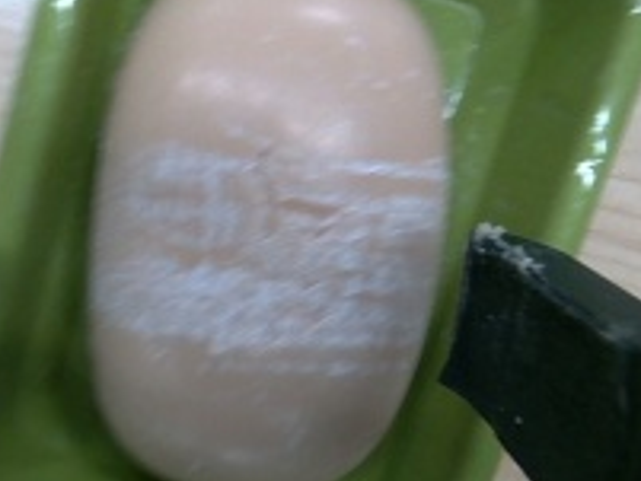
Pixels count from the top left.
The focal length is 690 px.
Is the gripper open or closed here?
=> I can't tell, because only one dark piece that may be a gripper finger is in view.
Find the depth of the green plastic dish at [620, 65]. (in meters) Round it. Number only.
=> 0.12
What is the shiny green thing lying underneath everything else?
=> It looks like a glossy green dish or tray.
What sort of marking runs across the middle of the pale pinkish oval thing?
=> rough, whitish scuffed streaks
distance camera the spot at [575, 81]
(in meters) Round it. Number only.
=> 0.13
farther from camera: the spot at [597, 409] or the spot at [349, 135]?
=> spot at [349, 135]
